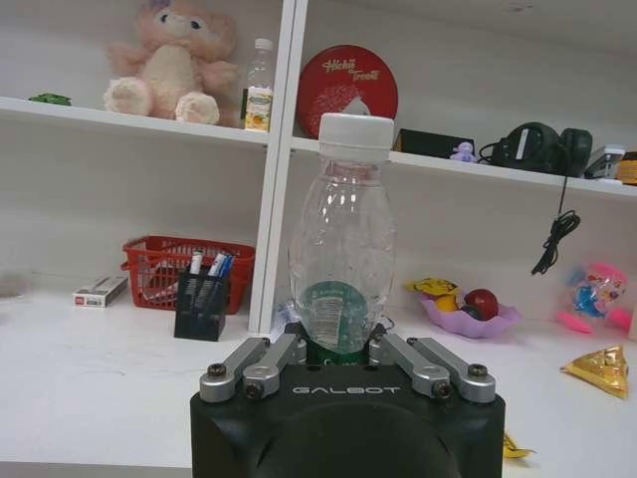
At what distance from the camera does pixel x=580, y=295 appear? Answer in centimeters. 92 cm
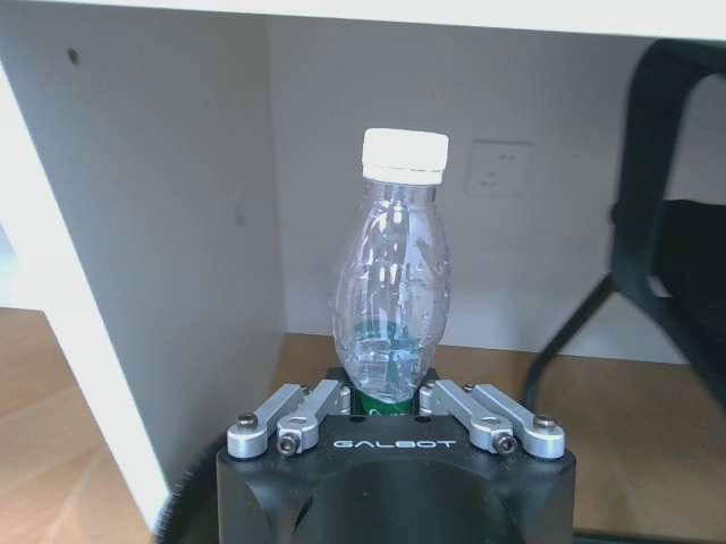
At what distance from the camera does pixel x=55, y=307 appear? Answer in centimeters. 28 cm
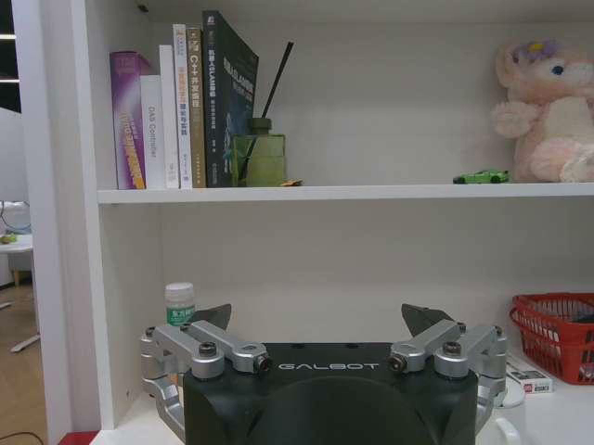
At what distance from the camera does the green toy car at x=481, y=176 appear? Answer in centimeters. 54 cm
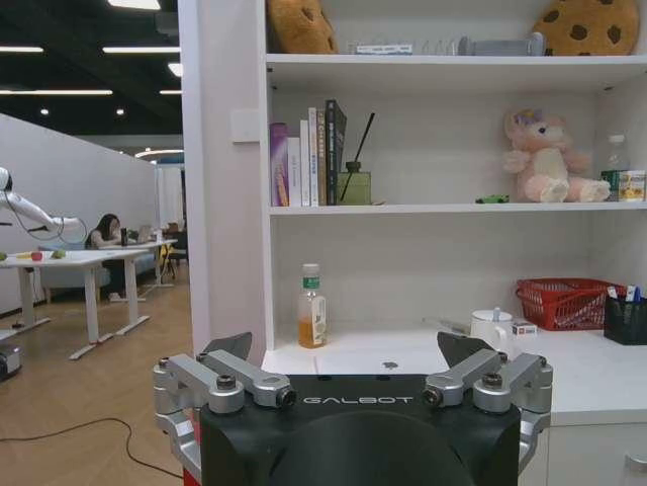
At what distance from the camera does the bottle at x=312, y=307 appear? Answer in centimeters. 95 cm
